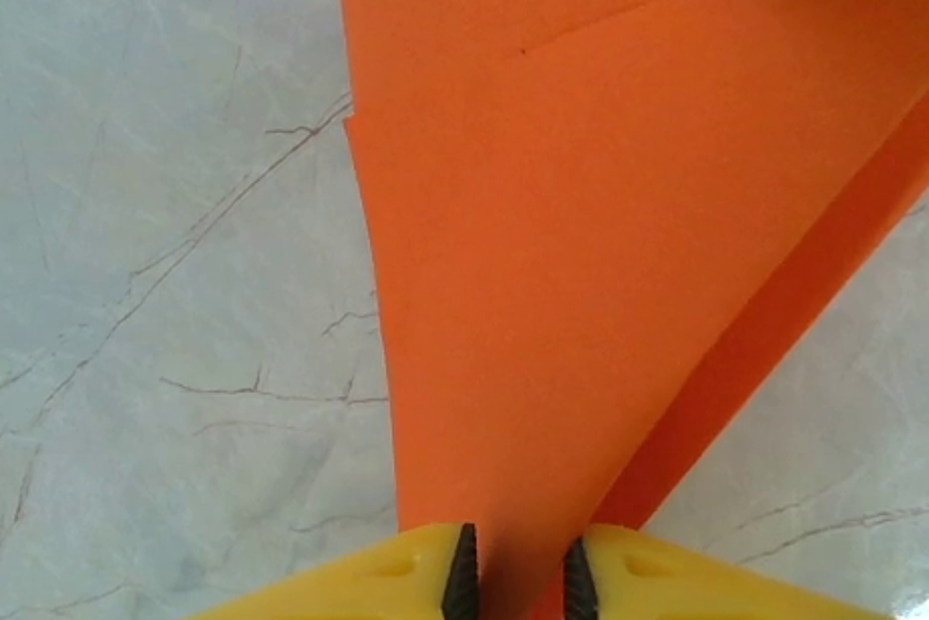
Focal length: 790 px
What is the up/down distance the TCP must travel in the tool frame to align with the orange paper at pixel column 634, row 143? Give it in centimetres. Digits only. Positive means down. -4.3
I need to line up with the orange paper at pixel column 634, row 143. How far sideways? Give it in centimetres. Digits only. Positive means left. -1.4
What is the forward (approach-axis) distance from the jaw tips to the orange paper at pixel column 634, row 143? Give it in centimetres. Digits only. 2.5
